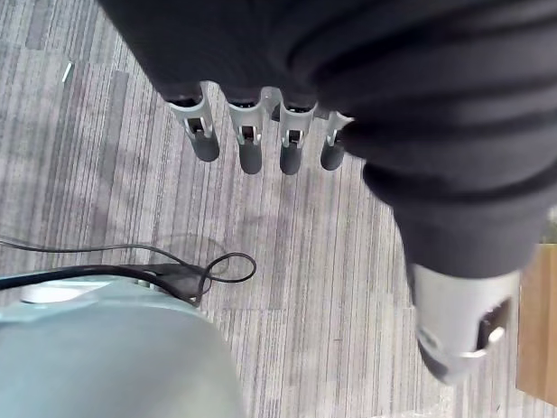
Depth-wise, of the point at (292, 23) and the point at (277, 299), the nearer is the point at (292, 23).
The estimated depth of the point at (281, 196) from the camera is 66.6 cm.
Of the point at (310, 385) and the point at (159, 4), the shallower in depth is the point at (159, 4).
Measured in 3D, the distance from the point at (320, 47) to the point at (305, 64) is 1.0 cm.
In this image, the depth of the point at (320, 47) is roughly 8.0 cm.
